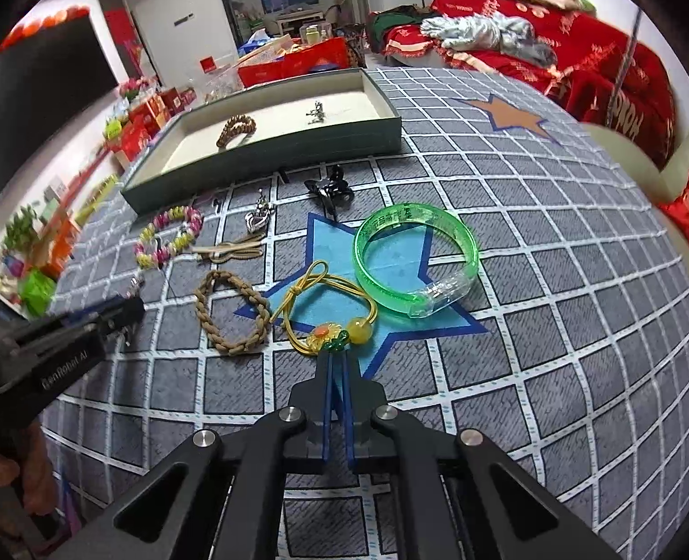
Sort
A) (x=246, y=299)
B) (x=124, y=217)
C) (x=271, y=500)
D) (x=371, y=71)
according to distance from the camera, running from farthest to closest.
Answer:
(x=371, y=71)
(x=124, y=217)
(x=246, y=299)
(x=271, y=500)

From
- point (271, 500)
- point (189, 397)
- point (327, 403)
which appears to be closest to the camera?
point (271, 500)

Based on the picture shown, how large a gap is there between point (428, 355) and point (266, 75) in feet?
2.79

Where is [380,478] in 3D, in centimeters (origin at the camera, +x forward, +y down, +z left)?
(10.1, 8.9, -1.7)

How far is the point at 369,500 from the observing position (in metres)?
0.10

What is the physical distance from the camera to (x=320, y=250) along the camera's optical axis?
0.18 metres

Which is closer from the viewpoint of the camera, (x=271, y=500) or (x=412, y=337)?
(x=271, y=500)

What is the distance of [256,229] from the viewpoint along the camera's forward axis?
192mm

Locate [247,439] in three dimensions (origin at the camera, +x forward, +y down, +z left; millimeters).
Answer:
(63, 44, 26)

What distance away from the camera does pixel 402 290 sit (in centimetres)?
15.4

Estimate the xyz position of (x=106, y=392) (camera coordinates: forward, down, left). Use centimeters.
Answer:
(13.3, 8.0, 17.2)

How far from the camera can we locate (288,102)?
338 millimetres

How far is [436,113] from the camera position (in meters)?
0.28

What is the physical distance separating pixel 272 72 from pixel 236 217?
0.70 meters

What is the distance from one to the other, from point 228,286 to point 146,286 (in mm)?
83

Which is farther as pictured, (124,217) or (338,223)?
(124,217)

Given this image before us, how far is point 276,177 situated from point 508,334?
0.708 feet

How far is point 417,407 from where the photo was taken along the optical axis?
0.390 ft

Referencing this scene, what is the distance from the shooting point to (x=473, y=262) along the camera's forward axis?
0.14 m

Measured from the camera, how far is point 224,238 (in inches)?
7.72

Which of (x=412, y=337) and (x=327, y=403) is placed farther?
(x=412, y=337)

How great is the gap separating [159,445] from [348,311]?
5.54 inches

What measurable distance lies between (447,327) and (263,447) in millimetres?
111
